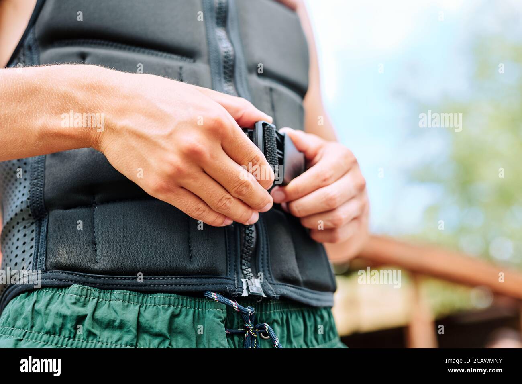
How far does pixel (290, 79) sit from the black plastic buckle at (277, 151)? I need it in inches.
~5.3in
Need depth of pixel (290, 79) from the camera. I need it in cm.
~61.1cm
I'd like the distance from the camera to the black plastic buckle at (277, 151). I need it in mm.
~499mm
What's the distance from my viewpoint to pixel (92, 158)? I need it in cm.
~48.9cm
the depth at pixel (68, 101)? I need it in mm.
~452mm
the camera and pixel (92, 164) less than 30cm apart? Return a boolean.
False
